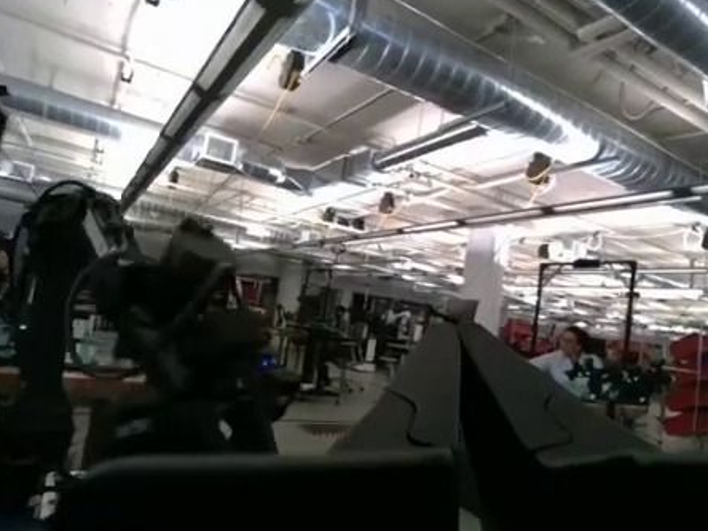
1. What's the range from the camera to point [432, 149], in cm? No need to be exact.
Looks like 395 cm.
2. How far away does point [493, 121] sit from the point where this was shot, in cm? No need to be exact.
312 cm, roughly.
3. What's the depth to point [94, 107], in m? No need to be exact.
I'd say 4.33 m.
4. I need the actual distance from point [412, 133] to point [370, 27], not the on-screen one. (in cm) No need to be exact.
That's roughly 190 cm.
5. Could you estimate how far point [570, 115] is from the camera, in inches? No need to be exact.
Roughly 122 in from the viewpoint.
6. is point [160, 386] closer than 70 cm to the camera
Yep
